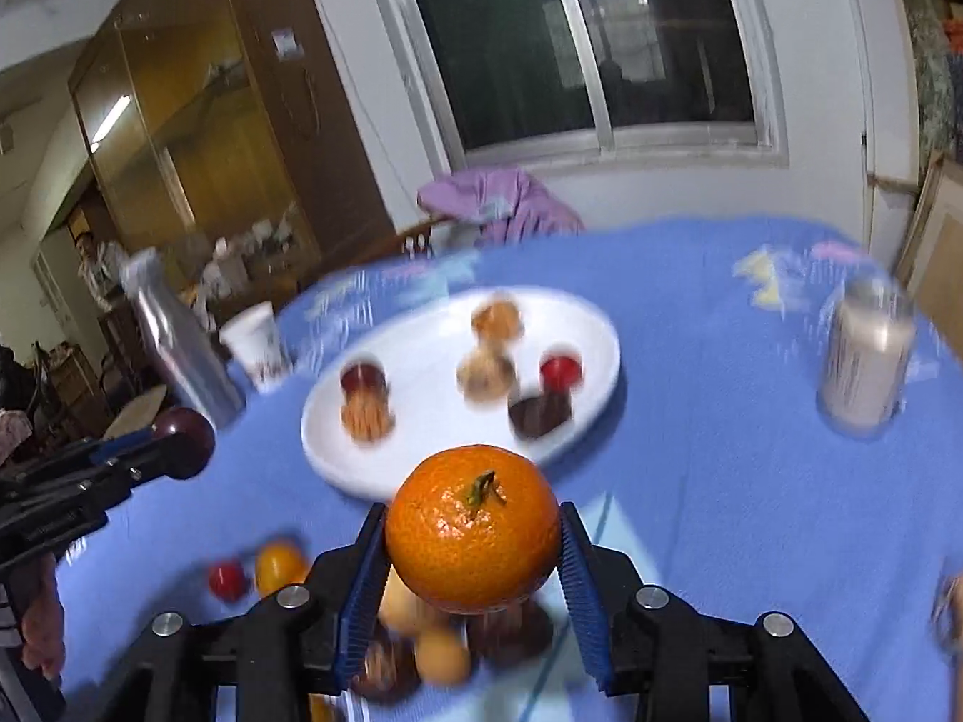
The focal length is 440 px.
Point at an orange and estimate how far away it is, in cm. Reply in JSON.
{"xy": [472, 528], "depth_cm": 9.8}
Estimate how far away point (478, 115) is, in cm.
132.7
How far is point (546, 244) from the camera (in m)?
0.579
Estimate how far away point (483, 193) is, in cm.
109.6
